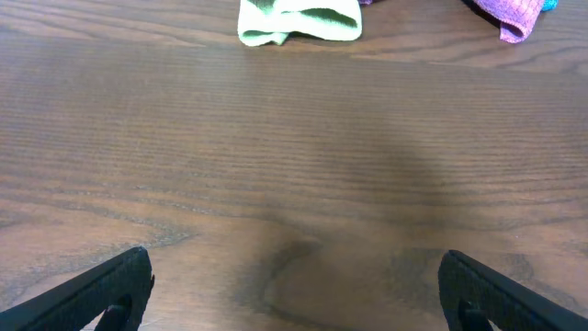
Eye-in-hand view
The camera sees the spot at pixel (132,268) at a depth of 9cm.
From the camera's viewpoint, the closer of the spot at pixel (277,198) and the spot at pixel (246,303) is the spot at pixel (246,303).
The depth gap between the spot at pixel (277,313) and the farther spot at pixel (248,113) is 7cm.
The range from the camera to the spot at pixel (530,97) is 26cm.
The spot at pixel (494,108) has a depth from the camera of 26cm.
